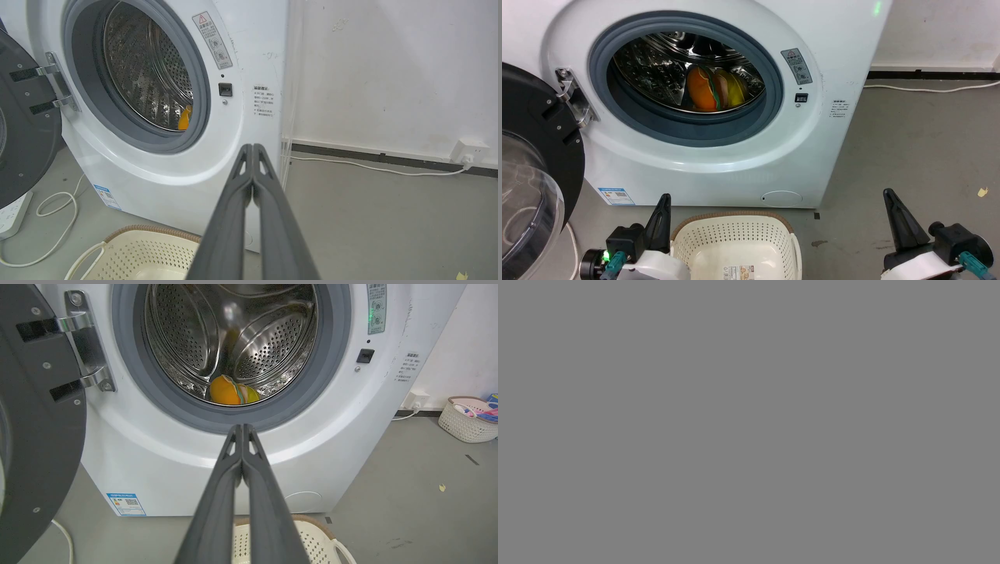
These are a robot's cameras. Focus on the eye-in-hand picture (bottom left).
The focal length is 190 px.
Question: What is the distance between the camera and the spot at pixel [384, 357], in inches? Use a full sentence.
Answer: The estimated depth of the spot at pixel [384, 357] from the camera is 12 inches.

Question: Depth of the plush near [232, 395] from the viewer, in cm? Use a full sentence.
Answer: The plush near [232, 395] has a depth from the camera of 49 centimetres.

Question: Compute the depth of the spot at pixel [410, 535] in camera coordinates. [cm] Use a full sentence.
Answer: Seen from the camera, the spot at pixel [410, 535] lies at a depth of 54 centimetres.

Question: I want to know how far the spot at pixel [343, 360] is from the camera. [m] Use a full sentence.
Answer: The camera is separated from the spot at pixel [343, 360] by 0.30 metres.

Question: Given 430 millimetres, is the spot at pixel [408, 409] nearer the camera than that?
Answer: no

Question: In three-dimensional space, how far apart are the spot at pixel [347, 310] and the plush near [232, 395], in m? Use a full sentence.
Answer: The distance separating the spot at pixel [347, 310] and the plush near [232, 395] is roughly 0.31 metres.

